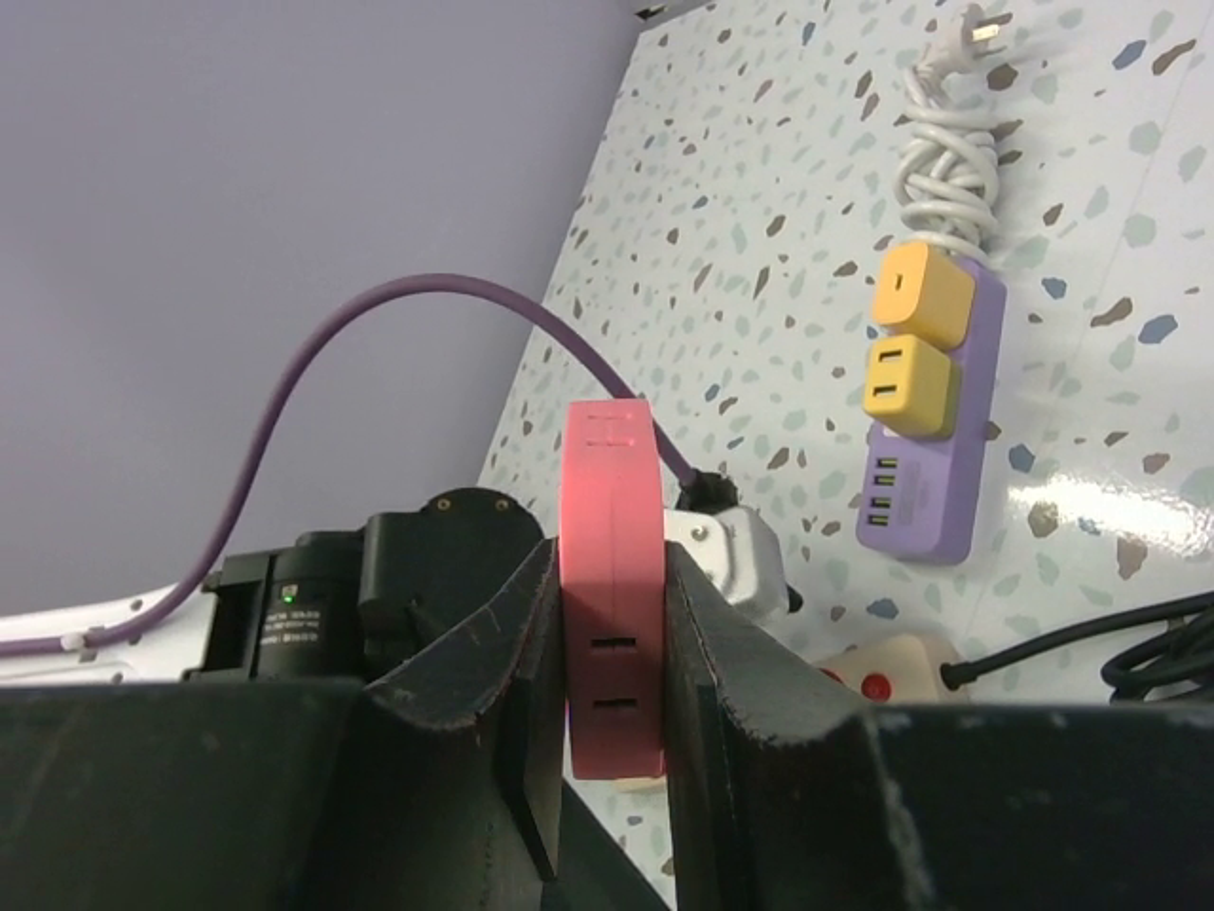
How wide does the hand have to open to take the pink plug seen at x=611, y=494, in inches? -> My estimate is 0.6 in.
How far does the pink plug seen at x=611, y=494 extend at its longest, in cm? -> I'd guess 6.9 cm.
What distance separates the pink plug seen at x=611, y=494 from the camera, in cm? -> Roughly 11.7 cm from the viewpoint.
